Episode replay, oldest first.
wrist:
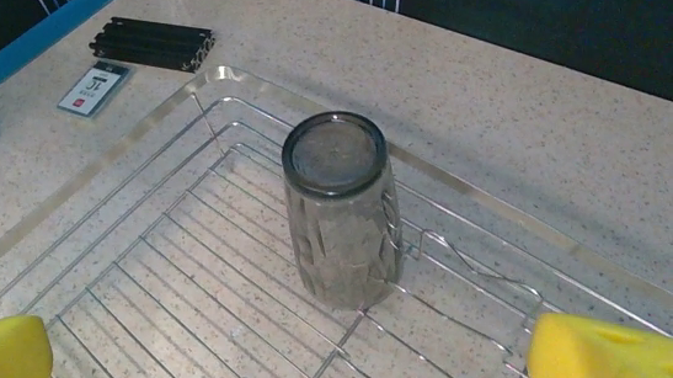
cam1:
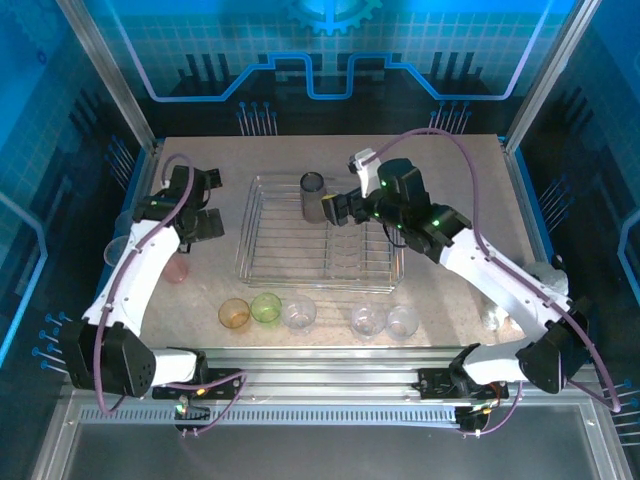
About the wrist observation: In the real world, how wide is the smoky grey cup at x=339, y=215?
Roughly 6.7cm.
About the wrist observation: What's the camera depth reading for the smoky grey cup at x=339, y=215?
Roughly 26.6cm.
